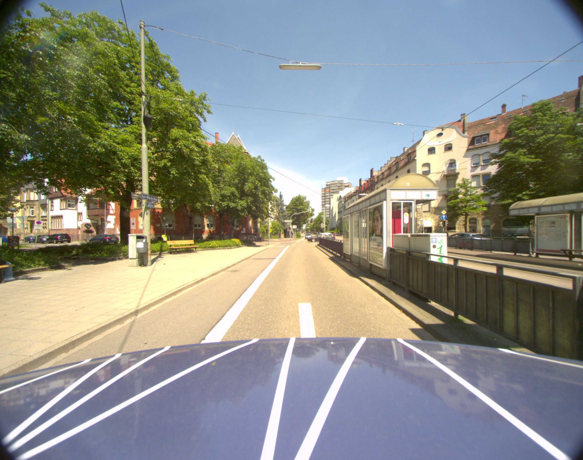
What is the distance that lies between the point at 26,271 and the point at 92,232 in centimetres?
4750

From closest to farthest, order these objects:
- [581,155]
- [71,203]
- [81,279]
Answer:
[81,279], [581,155], [71,203]

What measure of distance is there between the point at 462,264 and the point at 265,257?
10846mm

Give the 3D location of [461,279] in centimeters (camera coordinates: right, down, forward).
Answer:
(252, 74, 306)

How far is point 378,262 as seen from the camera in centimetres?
594

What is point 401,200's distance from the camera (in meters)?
5.57

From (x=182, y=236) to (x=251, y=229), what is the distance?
12.9 m

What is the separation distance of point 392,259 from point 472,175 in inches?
1613

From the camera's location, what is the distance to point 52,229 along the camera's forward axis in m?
43.5

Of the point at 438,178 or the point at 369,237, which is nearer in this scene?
the point at 369,237

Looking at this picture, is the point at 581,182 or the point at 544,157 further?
the point at 544,157

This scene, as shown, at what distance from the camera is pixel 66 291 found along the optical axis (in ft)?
18.1

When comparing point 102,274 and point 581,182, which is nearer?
point 102,274

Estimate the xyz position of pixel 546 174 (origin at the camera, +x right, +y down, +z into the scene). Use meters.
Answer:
(24.61, -5.38, 20.00)

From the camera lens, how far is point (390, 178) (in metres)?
50.2

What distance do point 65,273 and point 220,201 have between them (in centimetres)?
1413

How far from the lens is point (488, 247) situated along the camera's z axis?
13131mm

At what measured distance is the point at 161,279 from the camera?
716cm

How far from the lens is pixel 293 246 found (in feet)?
84.4

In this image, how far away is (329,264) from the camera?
10473 mm

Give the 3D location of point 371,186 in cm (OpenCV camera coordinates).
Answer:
(2430, -1304, 6305)

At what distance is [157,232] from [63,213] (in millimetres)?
27693

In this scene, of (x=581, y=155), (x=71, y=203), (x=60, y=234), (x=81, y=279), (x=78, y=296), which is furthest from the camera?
(x=71, y=203)
